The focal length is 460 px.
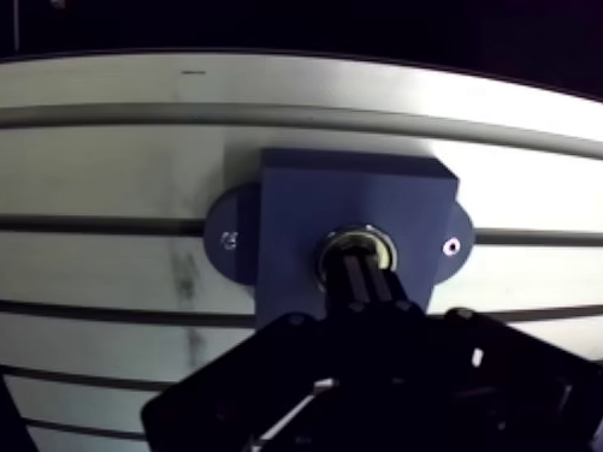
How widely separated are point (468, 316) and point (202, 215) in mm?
116

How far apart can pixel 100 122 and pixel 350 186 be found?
105 mm

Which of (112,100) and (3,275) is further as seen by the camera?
(3,275)

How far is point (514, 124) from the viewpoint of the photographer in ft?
0.611

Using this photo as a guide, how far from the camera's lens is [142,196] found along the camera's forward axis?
0.186 meters

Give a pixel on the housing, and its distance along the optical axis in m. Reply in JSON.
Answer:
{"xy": [305, 197], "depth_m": 0.167}

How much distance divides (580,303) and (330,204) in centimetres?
18.2

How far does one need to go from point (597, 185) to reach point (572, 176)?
0.021 metres

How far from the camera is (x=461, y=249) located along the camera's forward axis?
0.200 m

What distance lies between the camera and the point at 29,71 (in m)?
0.156

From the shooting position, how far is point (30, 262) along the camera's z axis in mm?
195

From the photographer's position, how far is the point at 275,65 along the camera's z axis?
16.7 cm

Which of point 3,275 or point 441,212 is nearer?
point 441,212

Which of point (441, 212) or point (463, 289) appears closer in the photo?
point (441, 212)

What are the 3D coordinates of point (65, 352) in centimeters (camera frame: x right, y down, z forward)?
(-12.8, 6.9, 22.1)

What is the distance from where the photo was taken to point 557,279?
0.751 ft

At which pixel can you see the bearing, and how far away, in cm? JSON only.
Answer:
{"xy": [377, 239], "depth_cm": 17.4}

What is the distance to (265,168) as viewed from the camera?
0.529 feet

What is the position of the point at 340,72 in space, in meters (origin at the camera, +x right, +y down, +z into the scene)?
(0.015, -0.059, 0.171)
